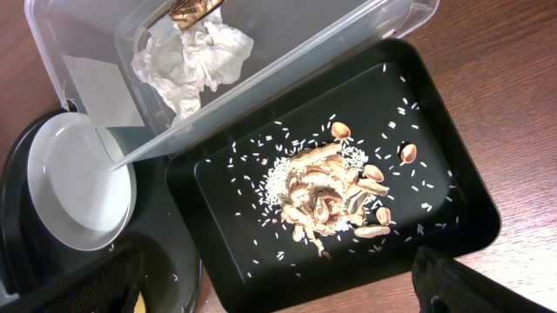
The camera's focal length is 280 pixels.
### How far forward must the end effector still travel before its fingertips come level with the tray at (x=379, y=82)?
Roughly 0.205 metres

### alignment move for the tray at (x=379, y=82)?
Right by 0.099 metres; up by 0.023 metres

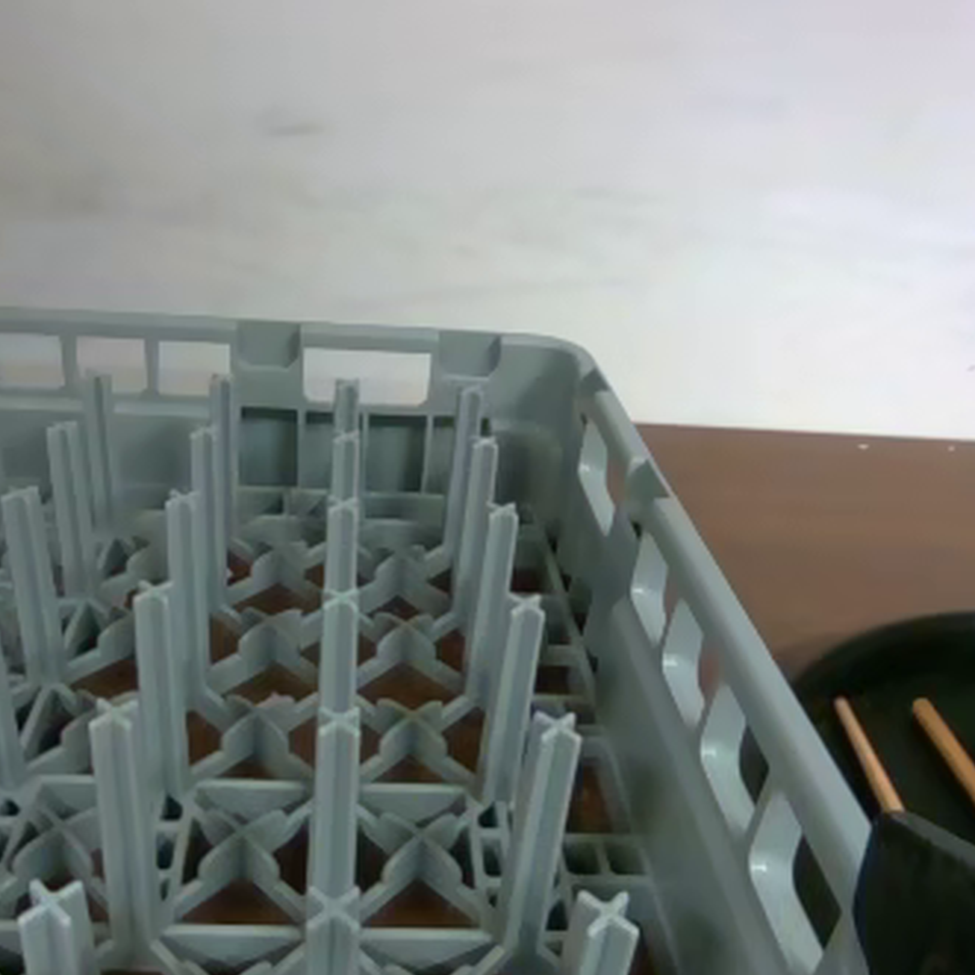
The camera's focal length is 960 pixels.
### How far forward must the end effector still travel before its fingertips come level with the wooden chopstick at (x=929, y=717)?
Roughly 0.236 metres

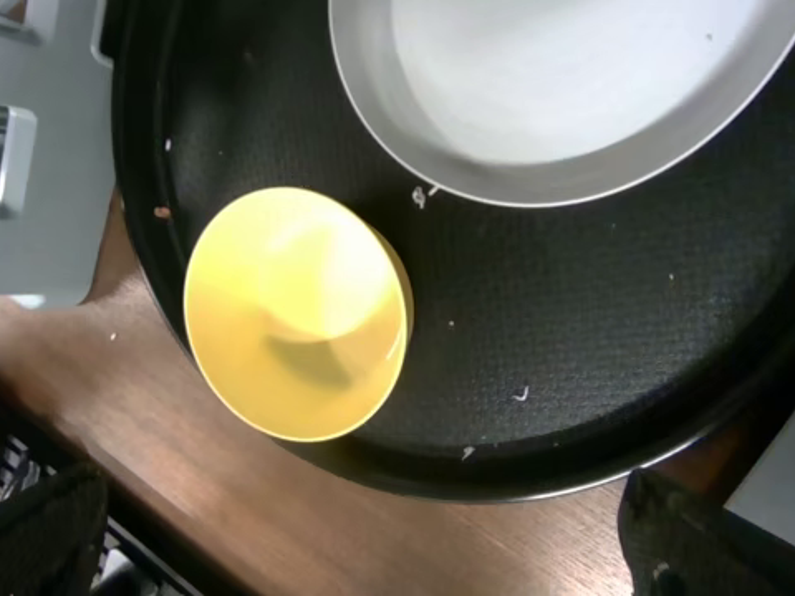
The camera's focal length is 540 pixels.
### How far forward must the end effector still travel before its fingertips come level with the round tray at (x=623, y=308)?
Roughly 0.144 metres

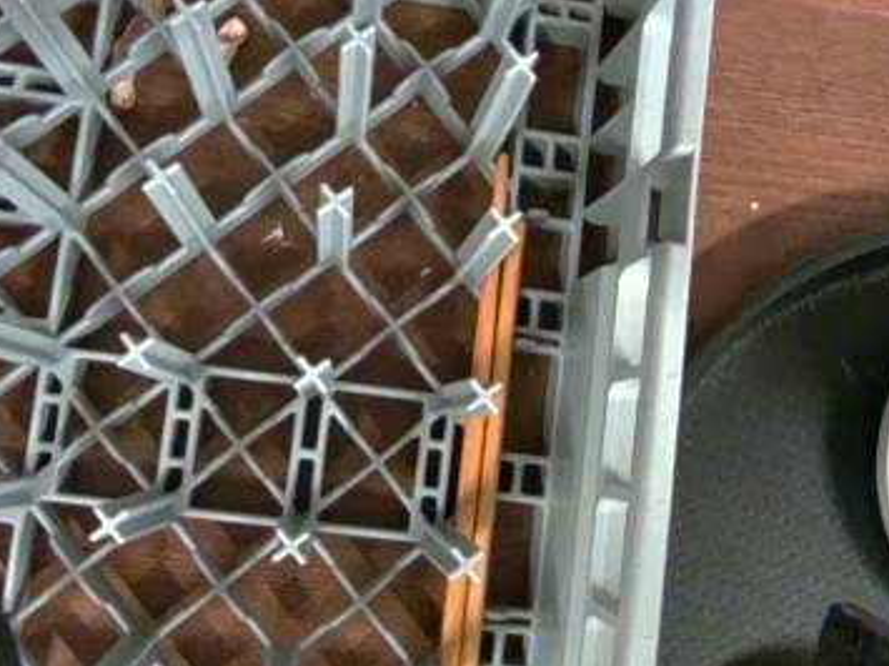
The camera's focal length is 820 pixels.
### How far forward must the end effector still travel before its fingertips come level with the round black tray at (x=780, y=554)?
Roughly 0.208 metres

